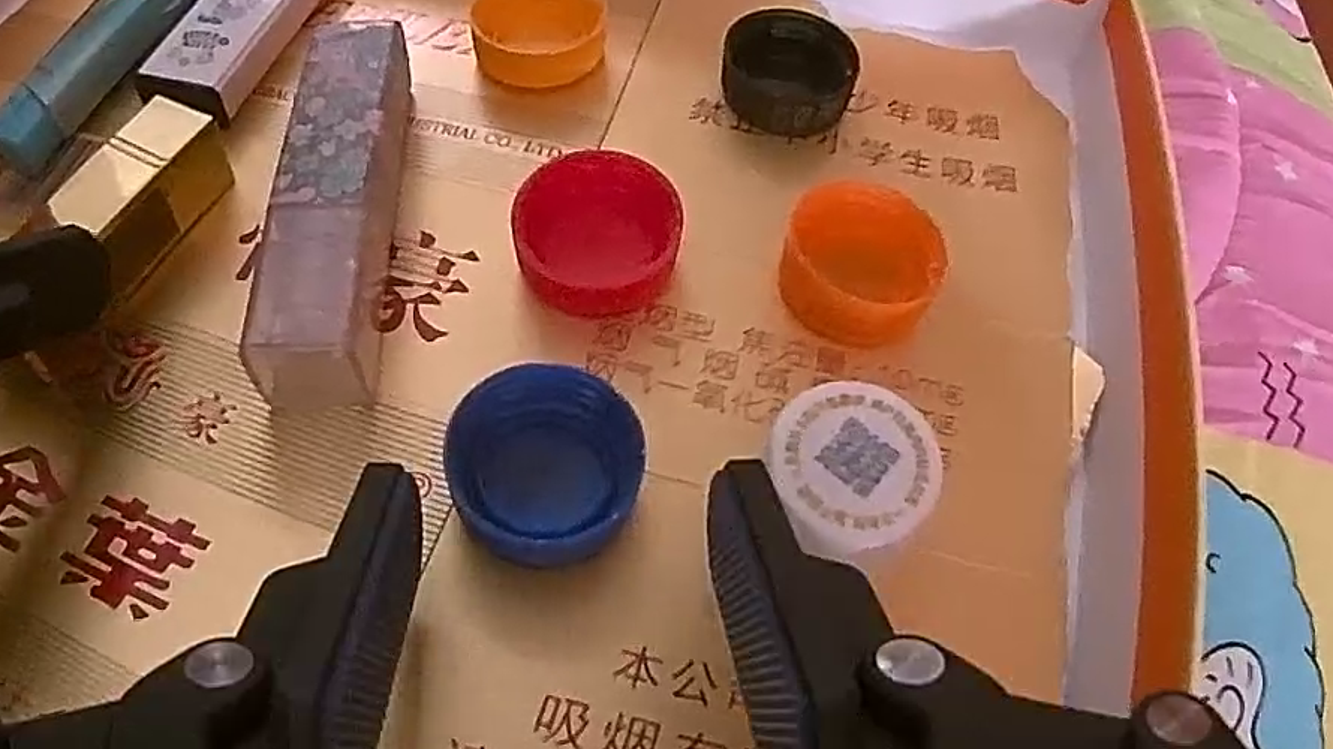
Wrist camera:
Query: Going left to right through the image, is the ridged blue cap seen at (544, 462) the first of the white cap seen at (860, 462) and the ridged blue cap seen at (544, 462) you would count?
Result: Yes.
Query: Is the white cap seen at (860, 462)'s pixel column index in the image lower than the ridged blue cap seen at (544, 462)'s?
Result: No.
